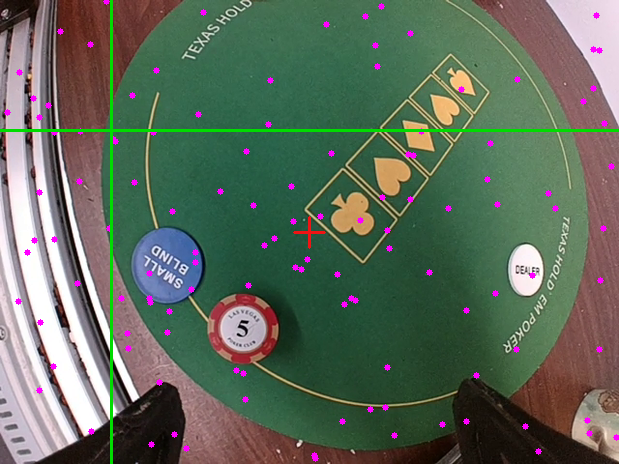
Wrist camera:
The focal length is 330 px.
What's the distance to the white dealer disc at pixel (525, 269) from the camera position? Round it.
about 10 inches
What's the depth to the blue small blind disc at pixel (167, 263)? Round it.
about 8 inches
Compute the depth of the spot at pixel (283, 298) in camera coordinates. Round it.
about 8 inches
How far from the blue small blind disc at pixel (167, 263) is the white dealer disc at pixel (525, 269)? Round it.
about 11 inches
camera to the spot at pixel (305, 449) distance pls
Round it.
about 8 inches
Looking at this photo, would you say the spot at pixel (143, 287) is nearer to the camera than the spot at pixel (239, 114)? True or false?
true
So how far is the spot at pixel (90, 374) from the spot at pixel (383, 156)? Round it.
about 11 inches
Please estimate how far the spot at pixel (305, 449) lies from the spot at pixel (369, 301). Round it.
about 5 inches
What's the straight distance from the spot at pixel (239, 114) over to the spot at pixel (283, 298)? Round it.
about 5 inches
